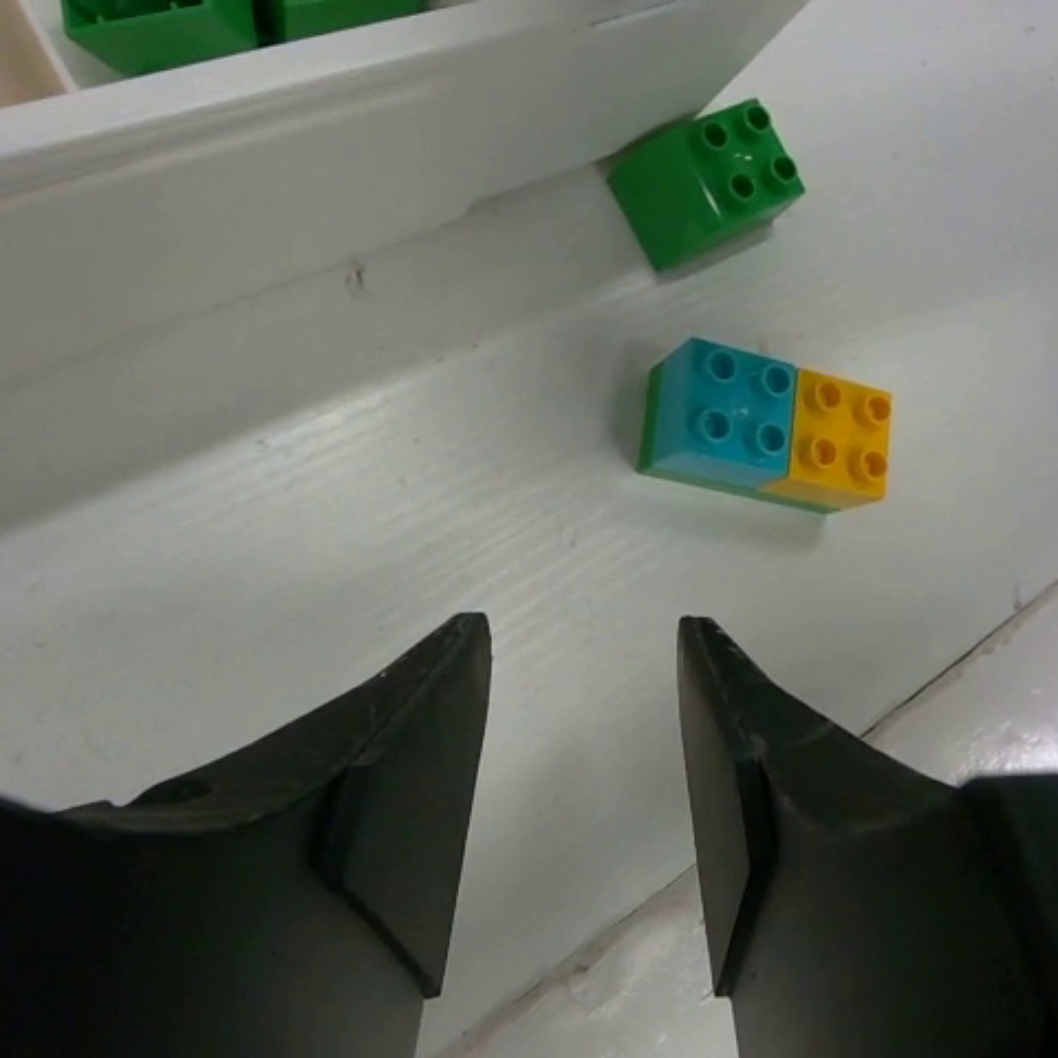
### The green lego cube located at x=706, y=184 narrower than 15 mm?
(A) No
(B) Yes
A

### Compared with the green lego cube located at x=706, y=184, is the white plastic tray located at x=247, y=155 on the right or the left in the picture?
(A) left
(B) right
A

### With respect to the camera, is the green lego cube located at x=706, y=184 moved farther or closer when it's brought to the white plastic tray located at x=247, y=155?
(A) farther
(B) closer
B

